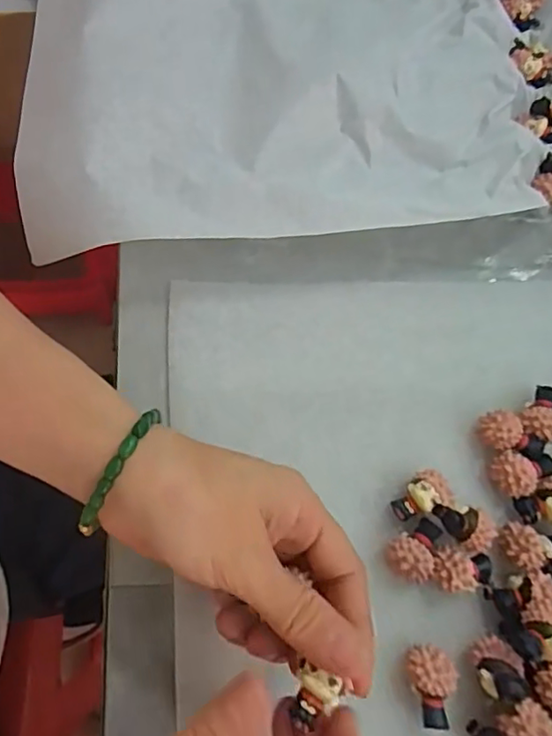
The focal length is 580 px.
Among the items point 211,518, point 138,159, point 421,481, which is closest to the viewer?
point 211,518

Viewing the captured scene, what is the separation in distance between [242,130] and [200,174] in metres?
0.036

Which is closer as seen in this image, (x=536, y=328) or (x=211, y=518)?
(x=211, y=518)

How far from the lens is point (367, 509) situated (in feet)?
1.065

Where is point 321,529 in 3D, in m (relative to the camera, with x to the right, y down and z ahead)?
(0.015, 0.061, 0.255)

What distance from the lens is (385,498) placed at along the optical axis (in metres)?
0.327

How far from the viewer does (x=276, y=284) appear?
342 millimetres

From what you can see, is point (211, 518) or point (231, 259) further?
point (231, 259)

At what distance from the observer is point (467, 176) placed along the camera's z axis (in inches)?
13.83

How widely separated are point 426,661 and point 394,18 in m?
0.359

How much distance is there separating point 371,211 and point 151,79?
146 millimetres

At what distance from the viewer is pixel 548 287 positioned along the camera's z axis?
38.3cm

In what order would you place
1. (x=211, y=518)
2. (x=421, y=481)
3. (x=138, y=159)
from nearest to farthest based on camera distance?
(x=211, y=518), (x=138, y=159), (x=421, y=481)

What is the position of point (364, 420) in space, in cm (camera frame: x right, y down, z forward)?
(4.4, 2.4, 33.5)

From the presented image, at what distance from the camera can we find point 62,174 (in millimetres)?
278

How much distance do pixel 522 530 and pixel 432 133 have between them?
216 mm

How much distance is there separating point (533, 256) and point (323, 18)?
0.200 metres

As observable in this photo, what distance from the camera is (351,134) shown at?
0.323 m

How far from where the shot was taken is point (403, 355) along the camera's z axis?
34.9 cm

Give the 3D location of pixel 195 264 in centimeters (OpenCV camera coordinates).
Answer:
(-4.9, -6.2, 33.5)

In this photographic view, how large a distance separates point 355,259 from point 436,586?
174mm

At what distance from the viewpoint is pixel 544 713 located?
0.298 m

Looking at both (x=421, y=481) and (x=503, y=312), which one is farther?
(x=503, y=312)
